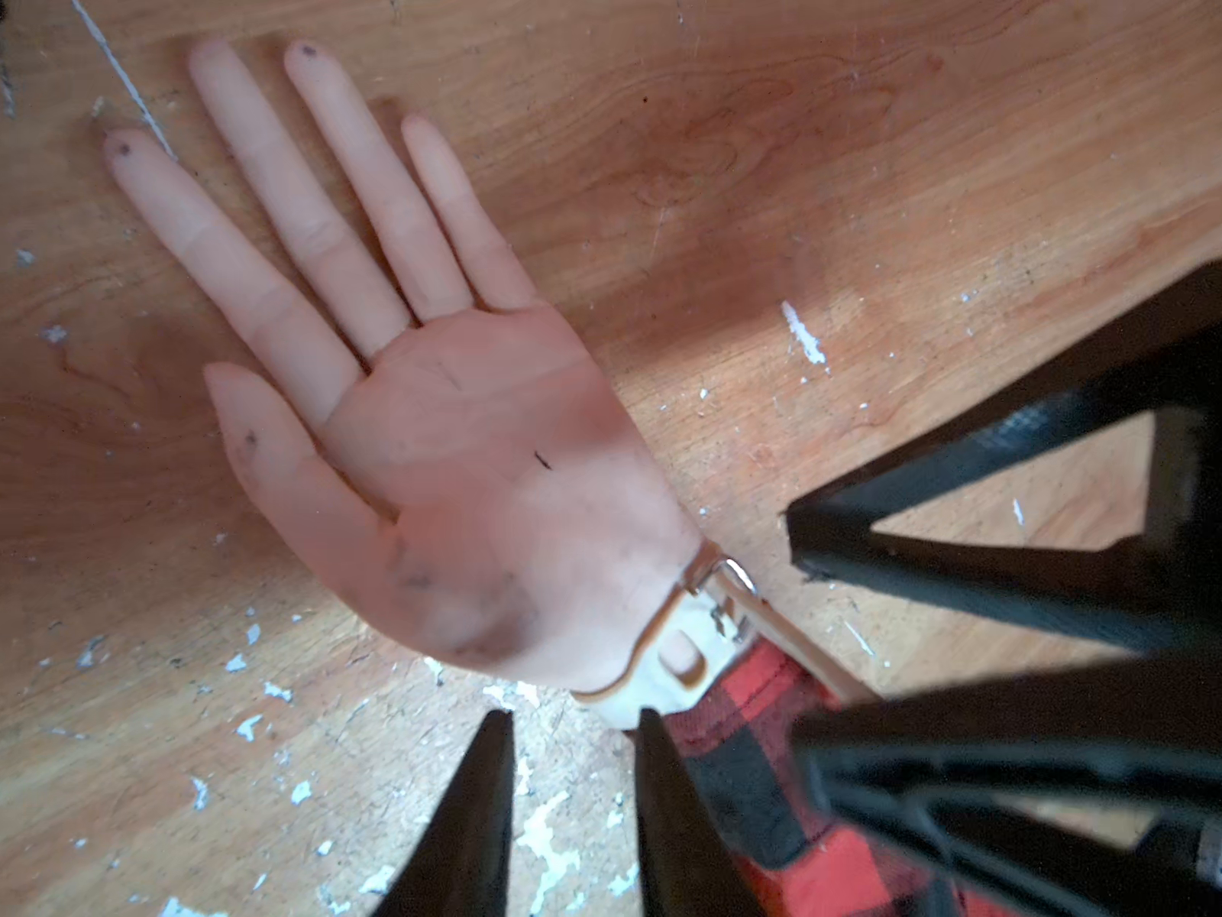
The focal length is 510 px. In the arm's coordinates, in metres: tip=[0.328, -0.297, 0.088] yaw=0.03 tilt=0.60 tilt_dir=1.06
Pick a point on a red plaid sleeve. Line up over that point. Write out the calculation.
Red plaid sleeve: at (817, 870)
Going straight down, the gripper lands at: (523, 665)
Offset right in the picture ≈ 0.067 m
Offset up in the picture ≈ -0.046 m
Picture right, in the arm's axes = (cos(yaw), sin(yaw)) = (cos(0.03), sin(0.03)) = (1.000, 0.030)
Picture up, in the arm's axes = (-sin(yaw), cos(yaw)) = (-0.030, 1.000)
Move = offset right × picture right + offset up × picture up = 0.067 × (1.000, 0.030) + (-0.046) × (-0.030, 1.000) = (0.068, -0.044) m
New position = tip + move = (0.328, -0.297) + (0.068, -0.044) = (0.396, -0.341) m
Distance to move = √(0.068² + (-0.044)²) = 0.081 m
Lined up before the move (within 0.02 m)? 0.081 ≥ 0.02, so no
